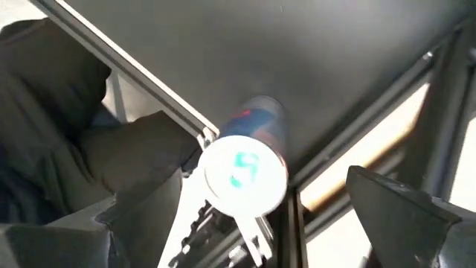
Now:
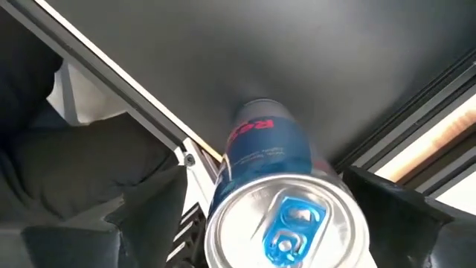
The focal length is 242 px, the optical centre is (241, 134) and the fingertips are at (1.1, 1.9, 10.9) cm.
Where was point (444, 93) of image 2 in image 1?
[391, 92]
